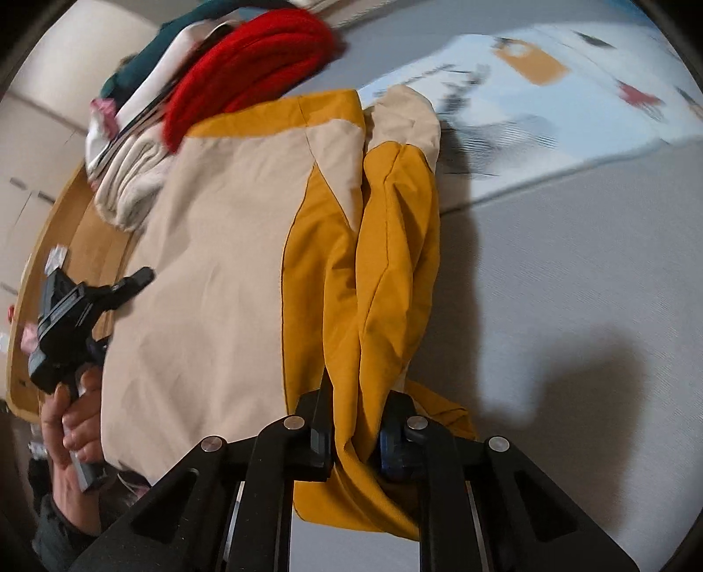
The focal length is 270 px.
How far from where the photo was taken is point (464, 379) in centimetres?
14.1

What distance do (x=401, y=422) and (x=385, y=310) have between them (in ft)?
0.14

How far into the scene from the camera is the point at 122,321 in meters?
0.21

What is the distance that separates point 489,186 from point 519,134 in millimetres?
67

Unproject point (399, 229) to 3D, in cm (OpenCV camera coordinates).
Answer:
(2.1, -3.2, 12.1)

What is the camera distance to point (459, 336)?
0.15 meters

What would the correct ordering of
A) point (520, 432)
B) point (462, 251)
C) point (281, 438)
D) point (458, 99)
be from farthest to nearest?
point (458, 99)
point (462, 251)
point (520, 432)
point (281, 438)

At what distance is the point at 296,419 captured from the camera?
0.08 meters

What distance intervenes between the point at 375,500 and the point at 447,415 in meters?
0.07

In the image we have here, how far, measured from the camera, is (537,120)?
15.7cm

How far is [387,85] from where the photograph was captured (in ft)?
0.98

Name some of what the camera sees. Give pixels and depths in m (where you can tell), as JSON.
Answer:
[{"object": "beige-and-mustard jacket", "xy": [229, 263]}, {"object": "grey bed cover", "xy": [571, 273], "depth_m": 0.121}, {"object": "red ribbed knit", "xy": [250, 57]}]

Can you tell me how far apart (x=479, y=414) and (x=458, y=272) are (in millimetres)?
88

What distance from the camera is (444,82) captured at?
237 millimetres

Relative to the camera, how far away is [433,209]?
0.446 feet

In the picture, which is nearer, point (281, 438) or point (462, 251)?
point (281, 438)

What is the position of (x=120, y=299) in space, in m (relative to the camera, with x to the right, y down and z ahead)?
(-0.243, 0.001, 0.207)

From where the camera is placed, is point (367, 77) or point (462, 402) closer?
point (462, 402)
